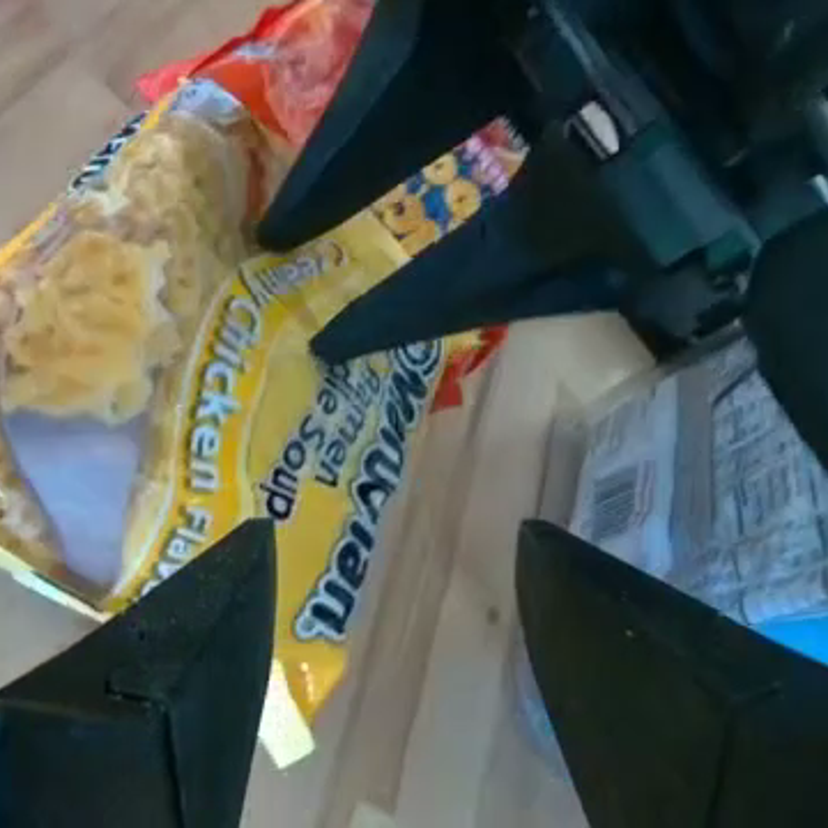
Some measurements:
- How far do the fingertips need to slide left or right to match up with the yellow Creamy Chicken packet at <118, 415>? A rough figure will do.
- 5 cm to the left
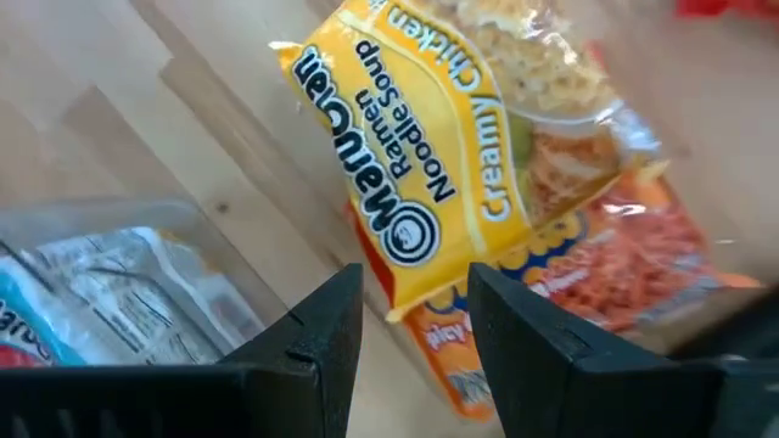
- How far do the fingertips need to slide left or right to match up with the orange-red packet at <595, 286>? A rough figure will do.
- 7 cm to the right
